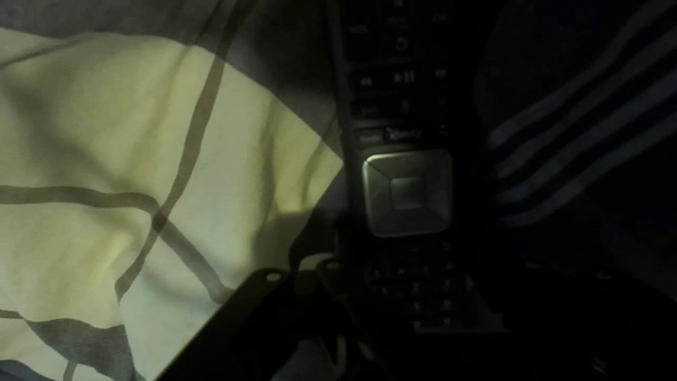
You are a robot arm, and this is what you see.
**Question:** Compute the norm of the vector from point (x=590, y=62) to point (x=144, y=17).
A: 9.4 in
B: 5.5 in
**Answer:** B

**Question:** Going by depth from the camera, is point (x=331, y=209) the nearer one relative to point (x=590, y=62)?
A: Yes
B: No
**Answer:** B

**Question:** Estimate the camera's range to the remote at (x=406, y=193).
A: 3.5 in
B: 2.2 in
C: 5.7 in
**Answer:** C

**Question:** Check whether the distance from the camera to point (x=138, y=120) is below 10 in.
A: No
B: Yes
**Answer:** B

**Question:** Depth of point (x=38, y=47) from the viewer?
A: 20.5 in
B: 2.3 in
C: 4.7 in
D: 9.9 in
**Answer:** C

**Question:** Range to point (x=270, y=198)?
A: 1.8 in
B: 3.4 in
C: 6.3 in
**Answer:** C

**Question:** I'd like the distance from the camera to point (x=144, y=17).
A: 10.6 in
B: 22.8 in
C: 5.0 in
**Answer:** C

